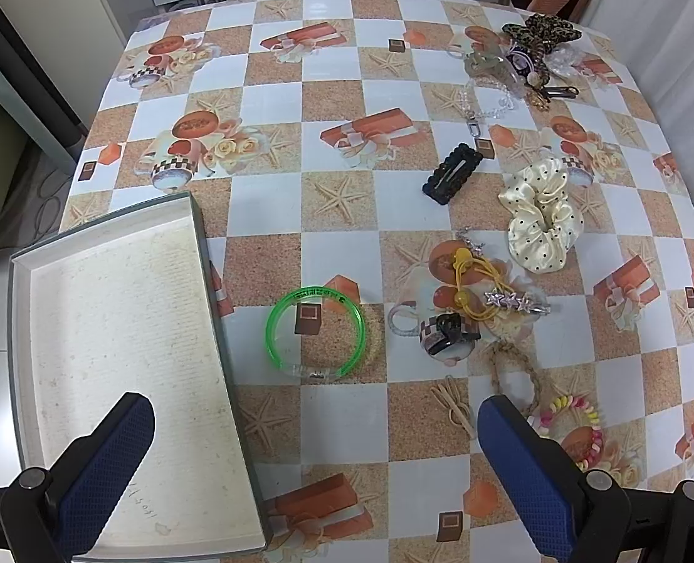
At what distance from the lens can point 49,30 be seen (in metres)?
0.579

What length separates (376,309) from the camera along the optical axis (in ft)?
1.021

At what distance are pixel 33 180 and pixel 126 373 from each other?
1.223 metres

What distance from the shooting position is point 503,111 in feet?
1.269

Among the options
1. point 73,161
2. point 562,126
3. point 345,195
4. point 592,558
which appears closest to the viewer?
point 592,558

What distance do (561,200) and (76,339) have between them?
1.511ft

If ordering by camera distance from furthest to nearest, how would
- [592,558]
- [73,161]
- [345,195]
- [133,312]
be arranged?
1. [73,161]
2. [345,195]
3. [133,312]
4. [592,558]

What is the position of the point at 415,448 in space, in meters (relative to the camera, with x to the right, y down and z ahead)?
(0.054, 0.128, 0.276)

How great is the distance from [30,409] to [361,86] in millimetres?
474

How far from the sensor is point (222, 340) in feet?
0.951

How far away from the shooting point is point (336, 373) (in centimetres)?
29.0

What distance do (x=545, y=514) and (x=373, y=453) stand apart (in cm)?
22.3

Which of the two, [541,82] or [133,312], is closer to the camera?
[133,312]

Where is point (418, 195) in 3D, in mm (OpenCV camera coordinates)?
(66, -79, 346)

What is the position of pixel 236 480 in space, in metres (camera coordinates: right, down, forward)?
(-0.082, 0.153, 0.260)

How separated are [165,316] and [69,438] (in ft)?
0.491

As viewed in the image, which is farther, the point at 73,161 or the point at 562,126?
the point at 73,161

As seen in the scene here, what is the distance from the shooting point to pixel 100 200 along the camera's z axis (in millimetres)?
338

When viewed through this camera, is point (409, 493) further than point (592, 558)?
Yes

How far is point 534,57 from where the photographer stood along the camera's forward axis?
0.395 meters

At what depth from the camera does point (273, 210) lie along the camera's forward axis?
0.338 meters

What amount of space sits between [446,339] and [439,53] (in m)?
0.352

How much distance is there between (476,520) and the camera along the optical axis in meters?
0.256
